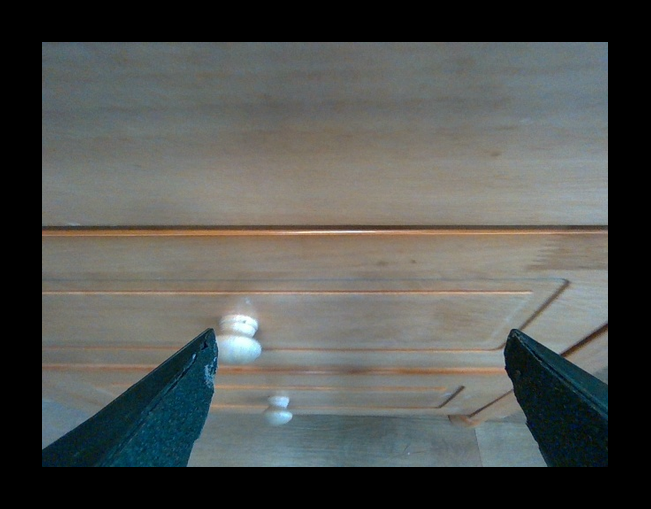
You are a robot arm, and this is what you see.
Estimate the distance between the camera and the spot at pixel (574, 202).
Approx. 0.100 m
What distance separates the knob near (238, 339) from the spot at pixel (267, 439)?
Approx. 0.348 m
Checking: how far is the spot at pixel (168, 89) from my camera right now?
Approx. 0.073 m
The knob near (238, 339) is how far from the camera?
Approx. 0.162 m
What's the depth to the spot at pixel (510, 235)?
Approx. 0.114 m
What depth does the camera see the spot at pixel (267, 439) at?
Approx. 0.449 m
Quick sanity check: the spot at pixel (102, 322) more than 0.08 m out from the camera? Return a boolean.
True
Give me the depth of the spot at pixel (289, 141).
Approx. 0.084 m
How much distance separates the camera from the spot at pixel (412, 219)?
Approx. 0.108 m
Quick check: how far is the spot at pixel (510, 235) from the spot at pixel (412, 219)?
Approx. 0.035 m
